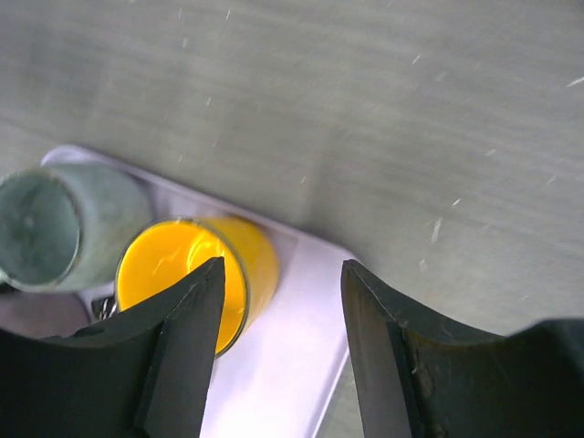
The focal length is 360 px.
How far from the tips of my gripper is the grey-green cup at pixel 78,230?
I estimate 6.0 inches.
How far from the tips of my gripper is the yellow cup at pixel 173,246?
I estimate 4.2 inches.
